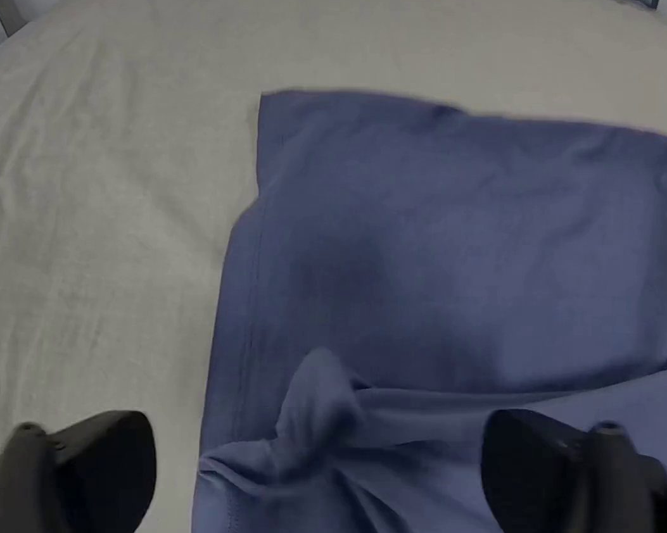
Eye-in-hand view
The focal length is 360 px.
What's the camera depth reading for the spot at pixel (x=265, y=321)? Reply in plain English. I'd say 17 cm.
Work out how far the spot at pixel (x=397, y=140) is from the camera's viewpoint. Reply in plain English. Its depth is about 22 cm.
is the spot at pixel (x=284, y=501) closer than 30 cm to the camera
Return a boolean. True
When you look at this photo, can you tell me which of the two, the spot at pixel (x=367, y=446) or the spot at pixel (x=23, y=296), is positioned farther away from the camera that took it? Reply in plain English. Farther: the spot at pixel (x=23, y=296)
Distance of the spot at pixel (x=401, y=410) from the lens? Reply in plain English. The camera is 14 cm from the spot at pixel (x=401, y=410).
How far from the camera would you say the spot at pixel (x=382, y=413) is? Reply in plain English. It's about 14 cm away.
